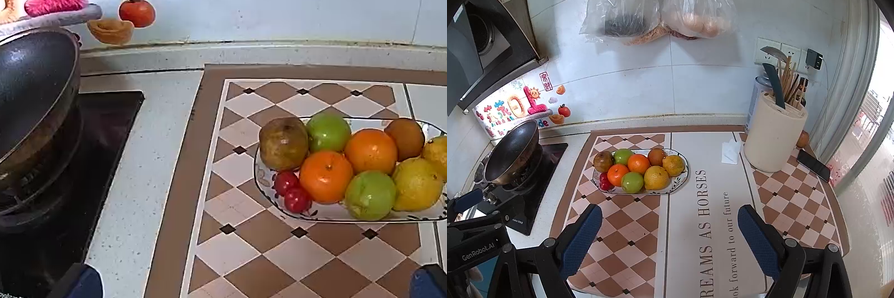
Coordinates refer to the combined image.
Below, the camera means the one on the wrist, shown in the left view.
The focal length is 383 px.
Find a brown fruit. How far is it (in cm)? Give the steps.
Location: (282, 143)
Opposite edges: (281, 118), (285, 171)
Span in pixels = √((285 − 281)² + (171 − 118)²) = 53 px
Real span ≈ 6.0 cm
Depth = focal length × real span ÷ span in pixels = 383 × 6.0 ÷ 53 = 43.4 cm
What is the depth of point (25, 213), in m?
0.46
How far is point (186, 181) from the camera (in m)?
0.48
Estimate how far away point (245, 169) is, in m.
0.49
